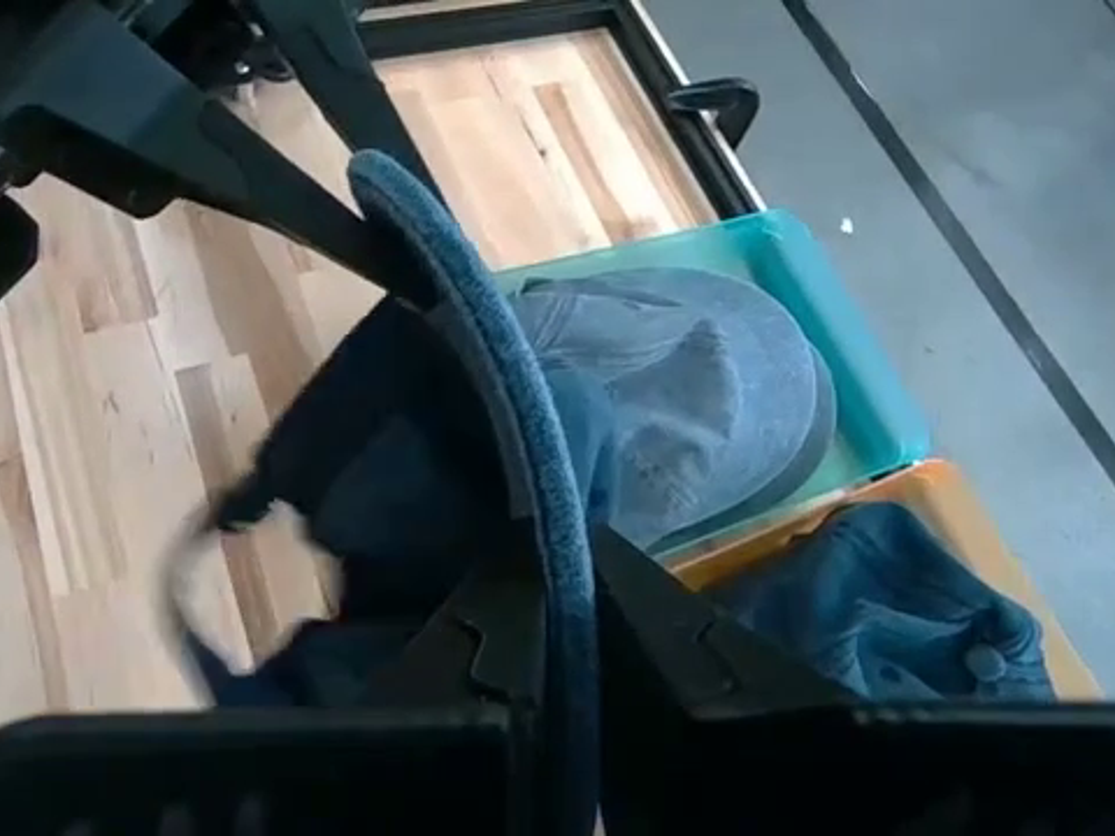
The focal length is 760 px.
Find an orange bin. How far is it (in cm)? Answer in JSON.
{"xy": [930, 488], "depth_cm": 44.4}
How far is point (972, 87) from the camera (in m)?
2.077
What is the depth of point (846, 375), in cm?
48.7
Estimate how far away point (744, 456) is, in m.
0.425
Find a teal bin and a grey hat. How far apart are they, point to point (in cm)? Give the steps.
Teal bin: at (760, 247), depth ≈ 50.3 cm
Grey hat: at (693, 347), depth ≈ 39.5 cm
Offset across the image ≈ 10.7 cm
Depth offset = 50.3 - 39.5 = 10.8 cm
Total distance = sqrt(offset across the image^2 + depth offset^2) = sqrt(10.7^2 + 10.8^2) = 15.2 cm
